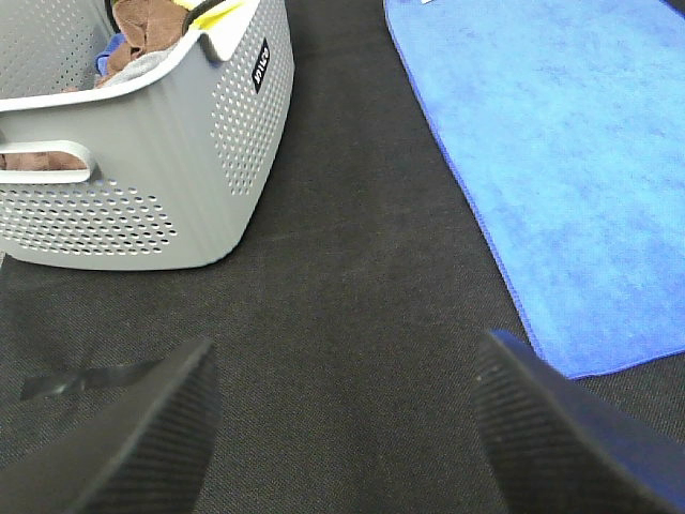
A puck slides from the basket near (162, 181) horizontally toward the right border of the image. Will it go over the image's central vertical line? yes
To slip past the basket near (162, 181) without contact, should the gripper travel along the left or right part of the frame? right
